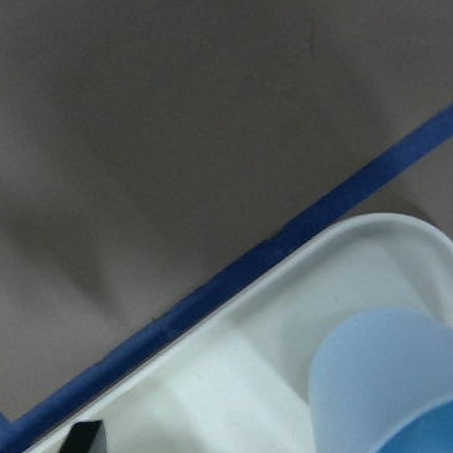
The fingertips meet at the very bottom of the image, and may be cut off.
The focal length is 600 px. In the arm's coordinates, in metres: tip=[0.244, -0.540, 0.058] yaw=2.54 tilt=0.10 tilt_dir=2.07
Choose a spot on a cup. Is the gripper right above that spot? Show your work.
Cup: pixel (401, 387)
Where the gripper would land: (260, 349)
Offset right in the image ≈ 0.028 m
Offset up in the image ≈ 0.013 m (as if seen from straight overhead; perspective puts the point's pixel below the landing spot)
Image right, in the arm's axes = (cos(yaw), sin(yaw)) = (cos(2.54), sin(2.54)) = (-0.824, 0.566)
Image up, in the arm's axes = (-sin(yaw), cos(yaw)) = (-0.566, -0.824)
Move = offset right × image right + offset up × image up = 0.028 × (-0.824, 0.566) + 0.013 × (-0.566, -0.824) = (-0.030, 0.005) m
New position = tip + move = (0.244, -0.540) + (-0.030, 0.005) = (0.214, -0.535) m
Length of the move = √((-0.030)² + 0.005²) = 0.030 m
Lined up (within 0.02 m)? 0.030 ≥ 0.02, so no
